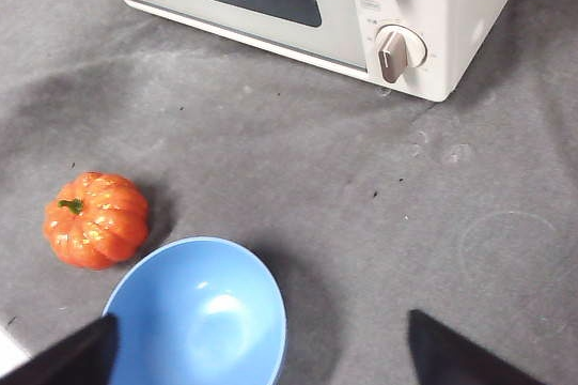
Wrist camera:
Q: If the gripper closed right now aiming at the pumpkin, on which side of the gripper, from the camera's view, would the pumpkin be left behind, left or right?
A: Left.
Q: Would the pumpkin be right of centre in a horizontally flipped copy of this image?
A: Yes.
